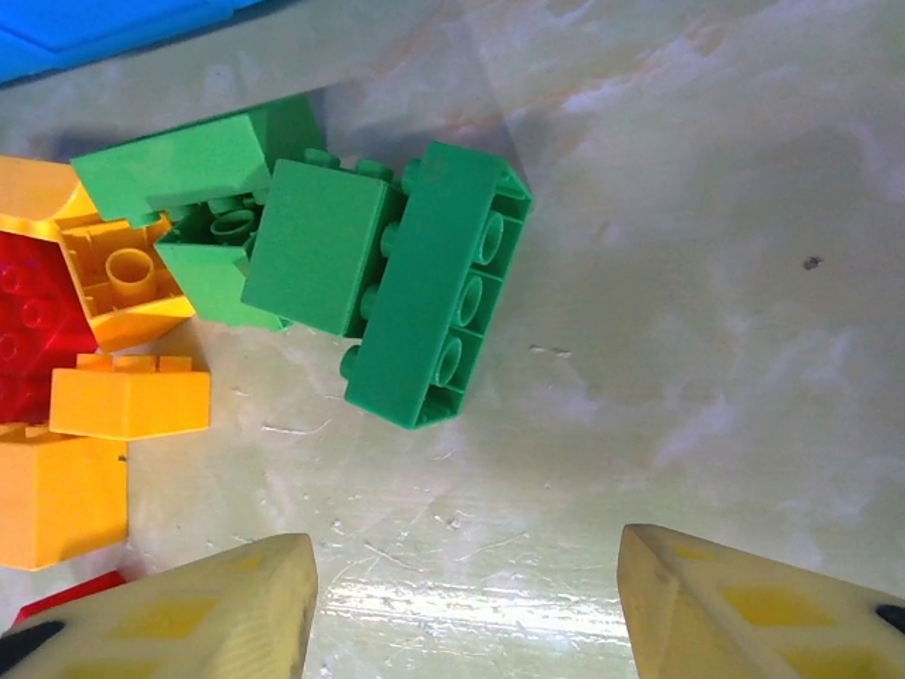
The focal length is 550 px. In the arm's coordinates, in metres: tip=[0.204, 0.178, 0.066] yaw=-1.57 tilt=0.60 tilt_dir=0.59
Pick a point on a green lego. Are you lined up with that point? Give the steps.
Green lego: at (450, 248)
Going straight down, the gripper lands at: (542, 488)
Gap right in the image ~ -0.011 m
Gap up in the image ~ 0.059 m
Image right, in the arm's axes = (cos(yaw), sin(yaw)) = (cos(-1.57), sin(-1.57)) = (0.001, -1.000)
Image up, in the arm's axes = (-sin(yaw), cos(yaw)) = (1.000, 0.001)
Move = gap right * image right + gap up * image up = -0.011 * (0.001, -1.000) + 0.059 * (1.000, 0.001) = (0.059, 0.011) m
New position = tip + move = (0.204, 0.178) + (0.059, 0.011) = (0.263, 0.189) m
Length of the move = sqrt(0.059**2 + 0.011**2) = 0.060 m
Lined up (within 0.02 m)? 0.060 >= 0.02, so no
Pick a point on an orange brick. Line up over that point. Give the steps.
Orange brick: at (123, 396)
Going straight down, the gripper lands at: (542, 488)
Gap right in the image ~ -0.111 m
Gap up in the image ~ 0.027 m
Image right, in the arm's axes = (cos(yaw), sin(yaw)) = (cos(-1.57), sin(-1.57)) = (0.001, -1.000)
Image up, in the arm's axes = (-sin(yaw), cos(yaw)) = (1.000, 0.001)
Move = gap right * image right + gap up * image up = -0.111 * (0.001, -1.000) + 0.027 * (1.000, 0.001) = (0.027, 0.111) m
New position = tip + move = (0.204, 0.178) + (0.027, 0.111) = (0.231, 0.289) m
Length of the move = sqrt(0.027**2 + 0.111**2) = 0.114 m
Lined up before the move (within 0.02 m)? 0.114 >= 0.02, so no
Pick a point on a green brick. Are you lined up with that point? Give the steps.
Green brick: at (221, 156)
Going straight down, the gripper lands at: (542, 488)
Gap right in the image ~ -0.074 m
Gap up in the image ~ 0.090 m
Image right, in the arm's axes = (cos(yaw), sin(yaw)) = (cos(-1.57), sin(-1.57)) = (0.001, -1.000)
Image up, in the arm's axes = (-sin(yaw), cos(yaw)) = (1.000, 0.001)
Move = gap right * image right + gap up * image up = -0.074 * (0.001, -1.000) + 0.090 * (1.000, 0.001) = (0.090, 0.074) m
New position = tip + move = (0.204, 0.178) + (0.090, 0.074) = (0.294, 0.252) m
Length of the move = sqrt(0.090**2 + 0.074**2) = 0.117 m
Lined up (within 0.02 m)? 0.117 >= 0.02, so no
